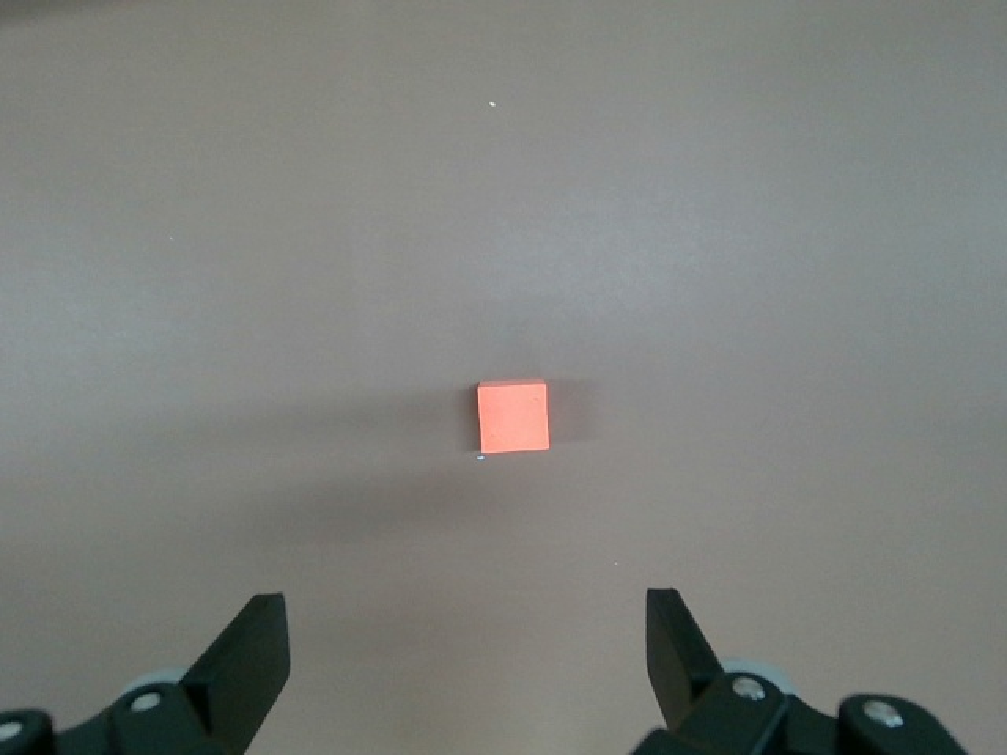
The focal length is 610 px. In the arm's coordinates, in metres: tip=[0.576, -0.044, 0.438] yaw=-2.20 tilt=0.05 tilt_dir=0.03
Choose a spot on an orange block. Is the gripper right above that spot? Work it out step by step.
Orange block: at (515, 416)
Where the gripper would land: (504, 412)
Offset right in the picture ≈ 0.010 m
Offset up in the picture ≈ -0.003 m
Picture right, in the arm's axes = (cos(yaw), sin(yaw)) = (cos(-2.20), sin(-2.20)) = (-0.589, -0.808)
Picture up, in the arm's axes = (-sin(yaw), cos(yaw)) = (0.808, -0.589)
Move = offset right × picture right + offset up × picture up = 0.010 × (-0.589, -0.808) + (-0.003) × (0.808, -0.589) = (-0.008, -0.006) m
Goal = tip + move = (0.576, -0.044) + (-0.008, -0.006) = (0.568, -0.050) m
Distance to move = √((-0.008)² + (-0.006)²) = 0.010 m
Lined up (within 0.02 m)? 0.010 < 0.02, so yes
